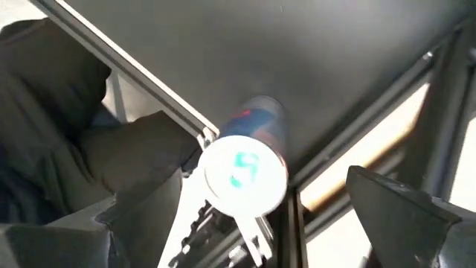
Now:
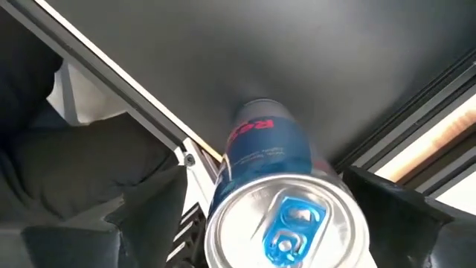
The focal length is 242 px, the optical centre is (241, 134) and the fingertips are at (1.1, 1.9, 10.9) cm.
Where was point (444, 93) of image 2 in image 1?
[391, 92]
